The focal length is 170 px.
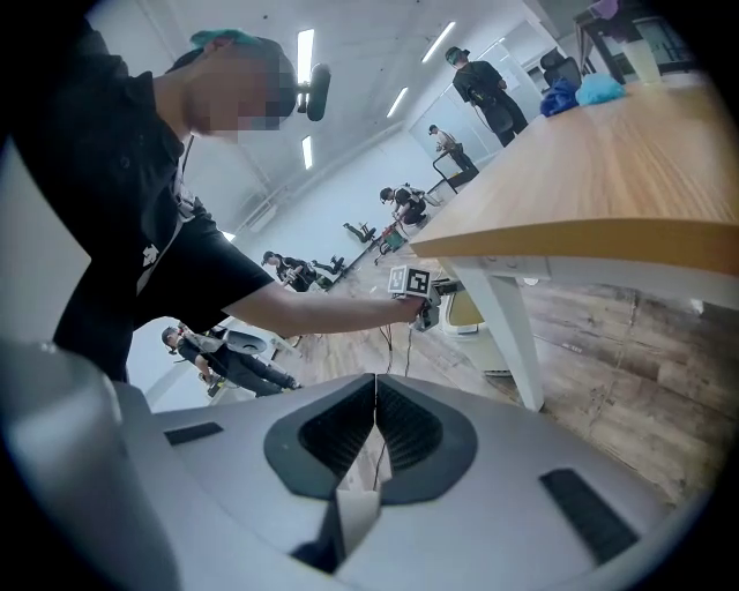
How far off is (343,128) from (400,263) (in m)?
4.759

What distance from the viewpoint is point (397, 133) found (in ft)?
15.341

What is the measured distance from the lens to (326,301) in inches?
14.11

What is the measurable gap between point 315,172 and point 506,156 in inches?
220.55

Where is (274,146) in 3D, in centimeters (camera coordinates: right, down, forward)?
(-227.2, -331.4, 300.9)

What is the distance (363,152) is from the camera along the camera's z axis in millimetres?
4708

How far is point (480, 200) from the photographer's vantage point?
15.8 centimetres

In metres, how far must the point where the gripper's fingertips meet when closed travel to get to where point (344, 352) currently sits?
2.110

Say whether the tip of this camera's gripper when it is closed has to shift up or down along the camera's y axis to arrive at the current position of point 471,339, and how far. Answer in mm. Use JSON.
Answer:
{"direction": "down", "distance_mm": 107}

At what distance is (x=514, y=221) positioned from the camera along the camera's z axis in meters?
0.095

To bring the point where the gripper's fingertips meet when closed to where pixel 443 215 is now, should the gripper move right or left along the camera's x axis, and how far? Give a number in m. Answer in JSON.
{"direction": "right", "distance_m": 0.097}

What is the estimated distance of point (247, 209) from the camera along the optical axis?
13.169 feet

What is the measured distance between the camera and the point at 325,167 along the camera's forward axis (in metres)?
4.401

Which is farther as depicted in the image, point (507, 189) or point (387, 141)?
point (387, 141)

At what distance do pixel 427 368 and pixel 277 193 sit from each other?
5.369m

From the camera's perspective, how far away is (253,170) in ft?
9.853

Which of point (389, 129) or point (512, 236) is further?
point (389, 129)

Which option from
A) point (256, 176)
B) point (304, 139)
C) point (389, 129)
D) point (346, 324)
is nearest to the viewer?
point (346, 324)

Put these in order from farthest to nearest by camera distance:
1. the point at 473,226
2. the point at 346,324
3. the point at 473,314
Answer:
1. the point at 473,314
2. the point at 346,324
3. the point at 473,226

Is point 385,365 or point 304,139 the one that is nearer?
point 385,365

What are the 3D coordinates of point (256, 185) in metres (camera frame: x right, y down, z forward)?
(-2.976, -2.687, 3.590)

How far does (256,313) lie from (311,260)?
17.545 feet

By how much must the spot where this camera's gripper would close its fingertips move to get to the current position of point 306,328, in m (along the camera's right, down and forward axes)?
(-0.131, 0.027, 0.239)

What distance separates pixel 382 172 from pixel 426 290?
19.434ft

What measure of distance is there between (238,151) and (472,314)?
4309 mm

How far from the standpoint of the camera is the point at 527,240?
0.293 ft

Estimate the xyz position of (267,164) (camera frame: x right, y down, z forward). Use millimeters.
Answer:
(-2619, -3113, 3378)
